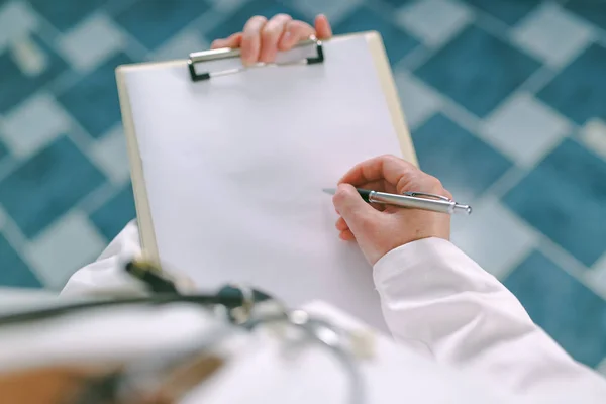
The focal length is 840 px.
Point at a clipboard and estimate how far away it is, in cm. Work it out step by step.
Position in the image: (213, 72)
Endpoints: (128, 144), (389, 66)
Size in pixels = √((389 − 128)² + (144 − 66)²) = 272 px
Real size ≈ 23.8 cm
Depth = focal length × real size / size in pixels = 840 × 23.8 / 272 = 73.5 cm
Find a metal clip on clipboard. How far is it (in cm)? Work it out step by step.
Position in the image: (237, 54)
Endpoints: (188, 66), (323, 52)
Size in pixels = √((323 − 188)² + (66 − 52)²) = 136 px
Real size ≈ 11.9 cm
Depth = focal length × real size / size in pixels = 840 × 11.9 / 136 = 73.5 cm
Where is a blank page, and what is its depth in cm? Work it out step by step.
Position in the image: (263, 171)
Endpoints: (182, 62), (384, 328)
Size in pixels = √((384 − 182)² + (328 − 62)²) = 334 px
Real size ≈ 27.9 cm
Depth = focal length × real size / size in pixels = 840 × 27.9 / 334 = 70.2 cm
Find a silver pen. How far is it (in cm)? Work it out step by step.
Position in the image: (411, 200)
Endpoints: (322, 190), (471, 208)
Size in pixels = √((471 − 322)² + (208 − 190)²) = 150 px
Real size ≈ 11.7 cm
Depth = focal length × real size / size in pixels = 840 × 11.7 / 150 = 65.5 cm
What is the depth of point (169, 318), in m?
0.43
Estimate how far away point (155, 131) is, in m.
0.70
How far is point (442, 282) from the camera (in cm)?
62.7
